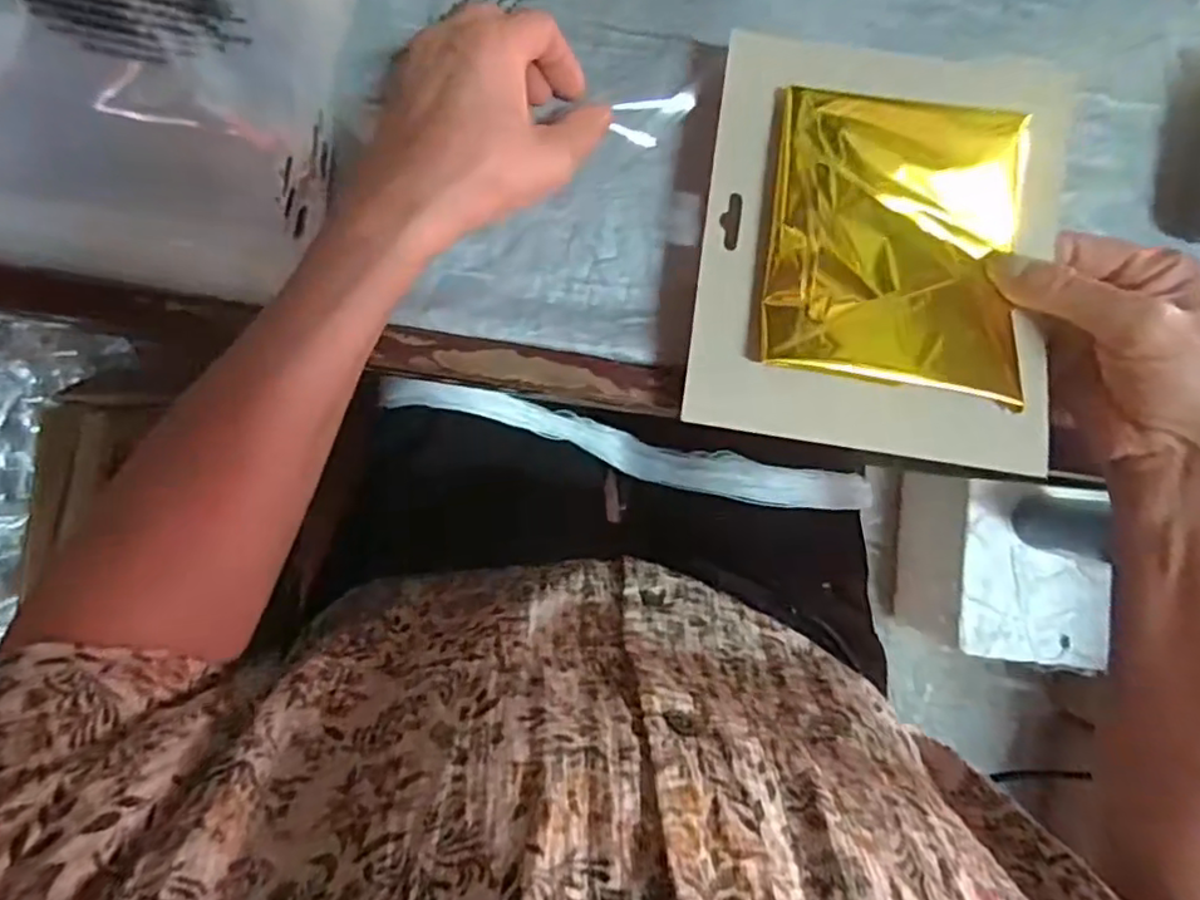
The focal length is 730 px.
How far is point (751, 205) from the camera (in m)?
0.331
